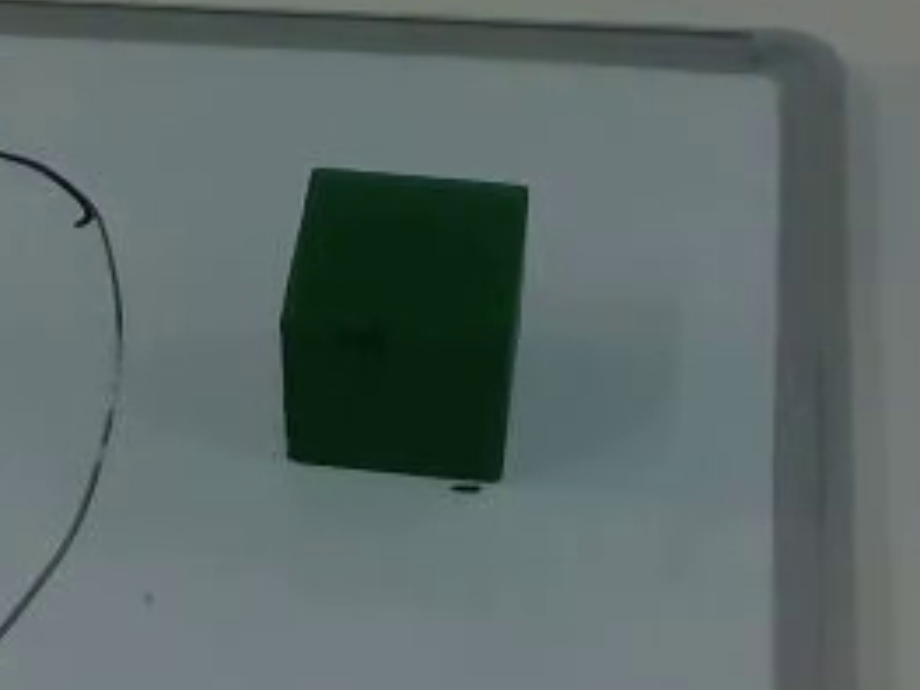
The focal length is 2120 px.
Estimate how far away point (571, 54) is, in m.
0.584
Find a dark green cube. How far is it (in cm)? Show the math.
Pixel: (400, 316)
Edges: (384, 471), (414, 175)
Size in pixels = sqrt((414 - 384)**2 + (471 - 175)**2) = 298 px
Actual size ~ 6.7 cm
Depth = focal length * actual size / size in pixels = 2120 * 6.7 / 298 = 47.7 cm
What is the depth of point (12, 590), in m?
0.475
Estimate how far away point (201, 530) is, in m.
0.482
